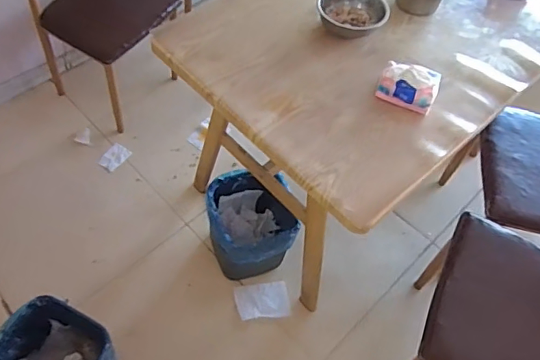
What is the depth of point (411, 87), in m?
1.08
